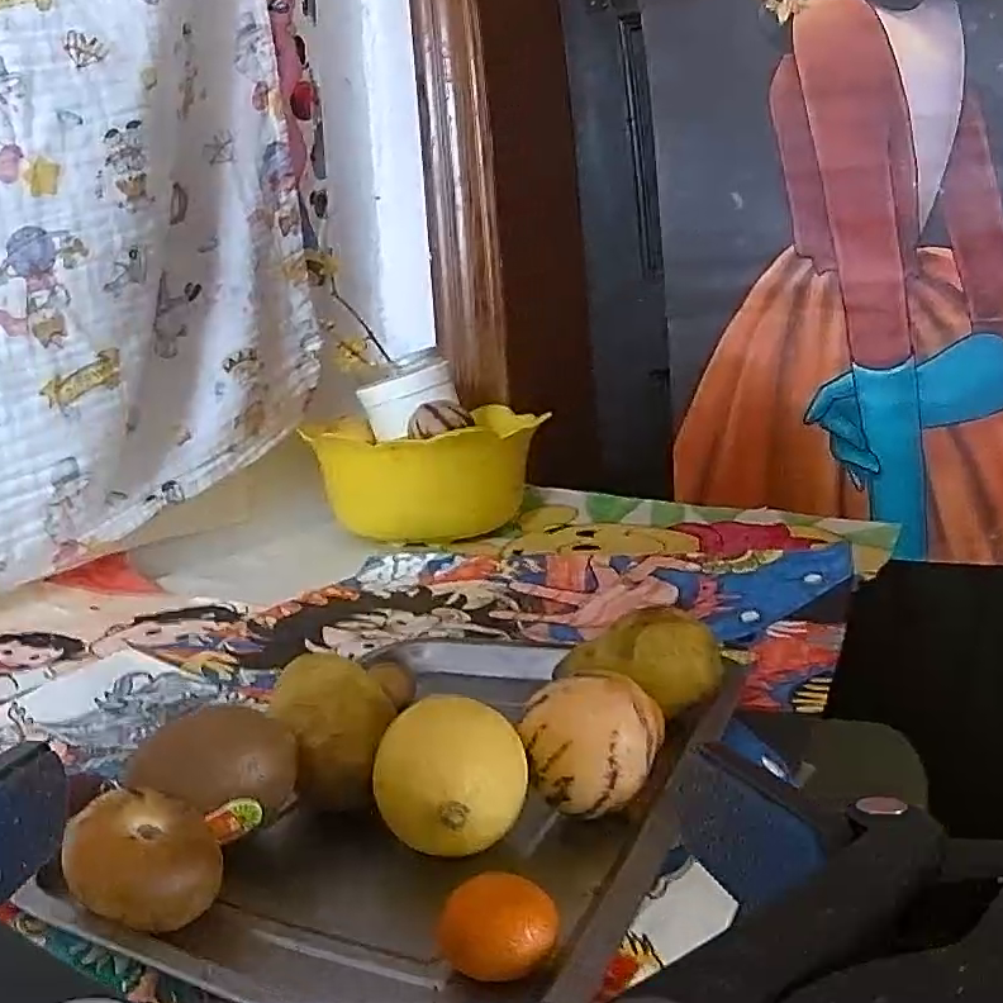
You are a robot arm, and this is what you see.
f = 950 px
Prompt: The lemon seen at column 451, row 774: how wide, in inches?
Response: 2.1 in

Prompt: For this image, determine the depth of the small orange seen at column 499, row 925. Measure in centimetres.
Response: 24.2 cm

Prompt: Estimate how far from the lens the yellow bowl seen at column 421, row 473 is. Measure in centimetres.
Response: 75.0 cm

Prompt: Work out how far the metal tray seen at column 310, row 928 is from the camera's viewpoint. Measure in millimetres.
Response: 280 mm

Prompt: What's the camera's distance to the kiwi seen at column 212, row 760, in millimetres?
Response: 317 mm

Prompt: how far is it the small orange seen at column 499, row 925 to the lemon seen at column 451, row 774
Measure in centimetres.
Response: 6.7 cm

